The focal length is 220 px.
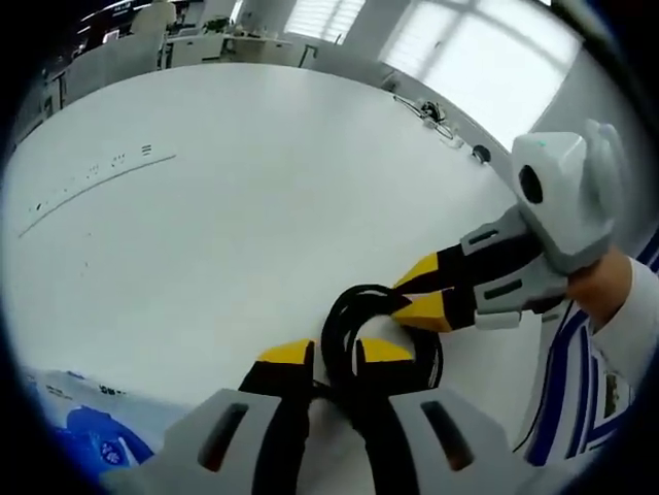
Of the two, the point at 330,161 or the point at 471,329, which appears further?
the point at 330,161

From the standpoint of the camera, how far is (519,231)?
115 millimetres

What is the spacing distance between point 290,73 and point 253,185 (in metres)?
0.648

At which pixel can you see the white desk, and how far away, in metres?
(257,206), 0.193 metres

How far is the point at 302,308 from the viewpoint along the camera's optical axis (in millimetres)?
155

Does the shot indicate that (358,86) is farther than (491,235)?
Yes

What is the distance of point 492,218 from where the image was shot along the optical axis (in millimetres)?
469

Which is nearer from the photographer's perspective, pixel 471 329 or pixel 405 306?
pixel 405 306

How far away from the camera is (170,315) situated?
0.363 feet

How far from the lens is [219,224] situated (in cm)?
16.6

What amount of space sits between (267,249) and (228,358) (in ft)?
0.300

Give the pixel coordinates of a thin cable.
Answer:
(438, 113)

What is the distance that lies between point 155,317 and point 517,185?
253 mm

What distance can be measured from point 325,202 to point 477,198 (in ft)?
1.572

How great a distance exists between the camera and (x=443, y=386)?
6.07 inches

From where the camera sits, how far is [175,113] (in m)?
0.230

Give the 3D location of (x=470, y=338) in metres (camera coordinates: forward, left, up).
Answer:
(0.199, -0.155, -0.107)

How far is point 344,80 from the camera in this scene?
78.7cm

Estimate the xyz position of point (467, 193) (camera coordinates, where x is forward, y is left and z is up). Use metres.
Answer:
(0.472, -0.339, 0.135)
